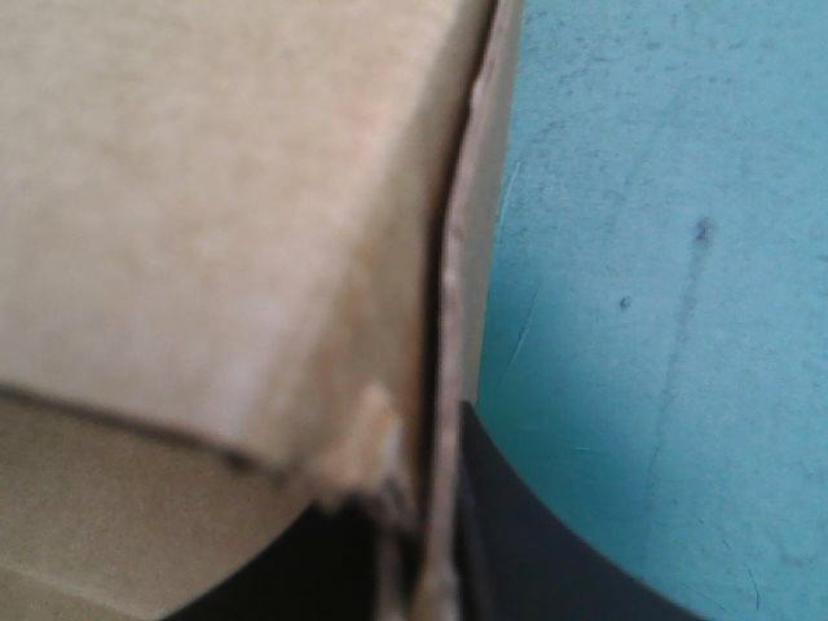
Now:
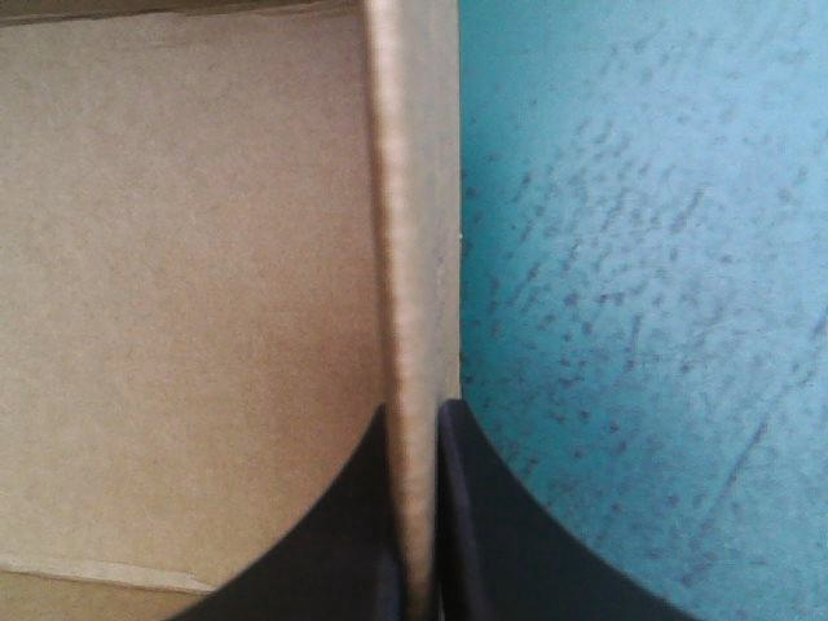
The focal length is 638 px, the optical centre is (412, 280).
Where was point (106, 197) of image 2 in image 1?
out of view
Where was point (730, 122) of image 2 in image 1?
out of view
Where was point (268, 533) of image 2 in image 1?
out of view
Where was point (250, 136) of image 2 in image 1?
out of view
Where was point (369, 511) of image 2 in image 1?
on the gripper
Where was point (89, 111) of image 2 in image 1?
out of view
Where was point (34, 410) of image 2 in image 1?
out of view
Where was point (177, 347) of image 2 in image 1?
out of view
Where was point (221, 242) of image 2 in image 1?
out of view
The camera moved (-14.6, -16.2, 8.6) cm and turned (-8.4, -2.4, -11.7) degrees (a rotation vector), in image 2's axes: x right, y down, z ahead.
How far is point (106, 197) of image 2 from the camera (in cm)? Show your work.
Same point in image 1: out of view, so can't triangulate
Estimated depth: about 18.7 cm
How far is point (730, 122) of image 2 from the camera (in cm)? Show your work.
Same point in image 1: out of view, so can't triangulate
Estimated depth: about 19.4 cm
